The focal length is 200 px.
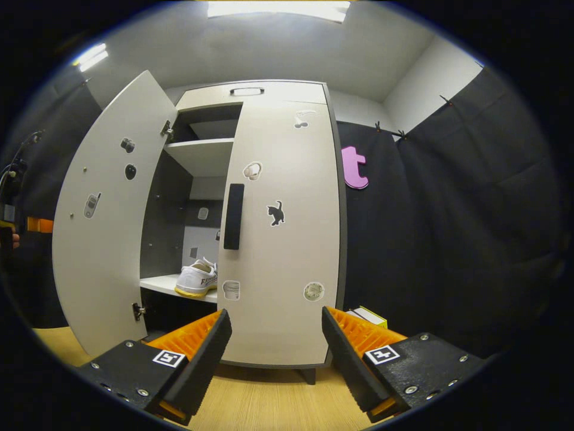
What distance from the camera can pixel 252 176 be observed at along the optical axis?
40.2cm

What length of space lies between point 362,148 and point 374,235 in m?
0.554

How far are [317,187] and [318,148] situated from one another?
0.387 feet

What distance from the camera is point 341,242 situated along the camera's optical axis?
1.232 ft

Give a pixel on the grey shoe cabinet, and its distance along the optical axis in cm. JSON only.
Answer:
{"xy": [248, 91], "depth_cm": 49.1}

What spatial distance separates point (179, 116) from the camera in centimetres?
47.9

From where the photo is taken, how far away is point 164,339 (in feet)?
0.238

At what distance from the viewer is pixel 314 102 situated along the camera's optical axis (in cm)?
48.0

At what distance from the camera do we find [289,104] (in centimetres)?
47.1

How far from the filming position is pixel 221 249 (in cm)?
36.8

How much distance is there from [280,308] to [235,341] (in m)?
0.145

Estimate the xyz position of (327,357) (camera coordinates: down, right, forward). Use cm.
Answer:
(37.9, 10.7, 32.8)

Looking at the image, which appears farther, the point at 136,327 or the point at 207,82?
the point at 207,82

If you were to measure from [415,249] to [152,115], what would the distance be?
121.2 cm

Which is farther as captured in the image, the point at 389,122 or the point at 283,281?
the point at 389,122

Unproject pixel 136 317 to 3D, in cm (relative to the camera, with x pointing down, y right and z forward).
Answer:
(29.7, -38.1, 30.3)

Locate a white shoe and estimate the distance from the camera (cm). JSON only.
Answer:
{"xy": [197, 278], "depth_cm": 35.3}

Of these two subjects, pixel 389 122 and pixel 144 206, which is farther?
pixel 389 122

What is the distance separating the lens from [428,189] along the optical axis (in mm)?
779
